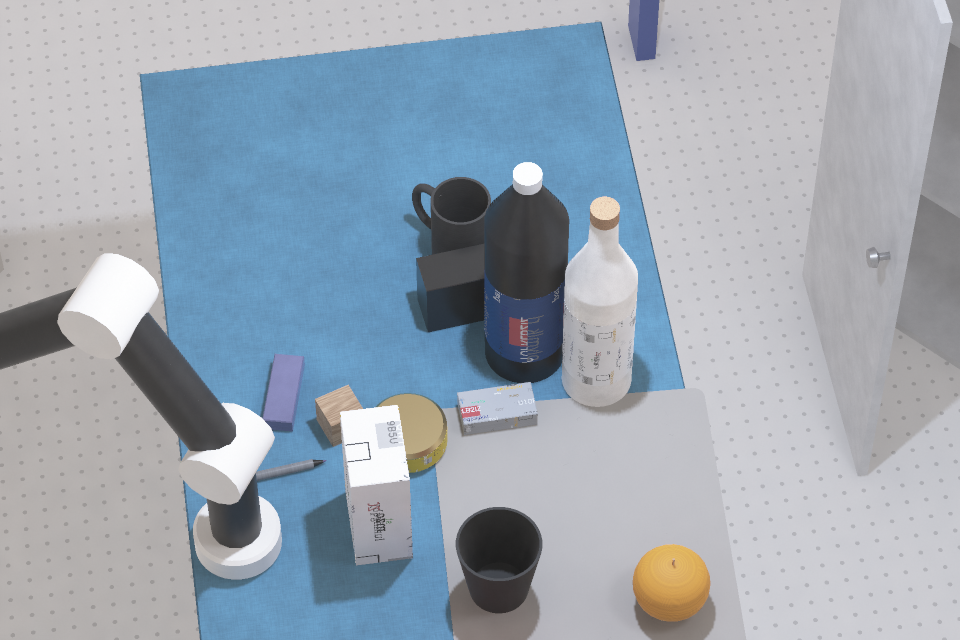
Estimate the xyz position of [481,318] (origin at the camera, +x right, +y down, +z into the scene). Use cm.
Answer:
(0.2, -0.2, 328.9)

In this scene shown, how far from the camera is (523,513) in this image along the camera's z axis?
9.985ft

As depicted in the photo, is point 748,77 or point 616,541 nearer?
point 616,541

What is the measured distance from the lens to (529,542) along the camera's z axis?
305.6 cm

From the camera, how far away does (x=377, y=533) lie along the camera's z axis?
306.6 centimetres

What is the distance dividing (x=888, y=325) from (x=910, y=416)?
0.39m

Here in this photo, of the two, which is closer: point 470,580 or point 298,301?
point 470,580

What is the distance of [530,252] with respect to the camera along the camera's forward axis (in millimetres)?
3055

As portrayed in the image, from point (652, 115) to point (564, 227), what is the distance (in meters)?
1.54

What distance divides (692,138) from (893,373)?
1.690 feet

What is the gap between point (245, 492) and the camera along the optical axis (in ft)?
9.87

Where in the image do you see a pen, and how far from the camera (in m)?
(288,469), 3.171 m

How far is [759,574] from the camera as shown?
4110mm

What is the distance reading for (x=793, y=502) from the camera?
164.48 inches

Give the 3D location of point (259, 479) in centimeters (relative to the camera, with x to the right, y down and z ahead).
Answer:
(-23.4, 16.9, 316.8)

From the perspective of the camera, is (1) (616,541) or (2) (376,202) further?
(2) (376,202)

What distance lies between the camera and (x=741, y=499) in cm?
418.1

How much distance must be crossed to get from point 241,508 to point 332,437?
0.622 feet
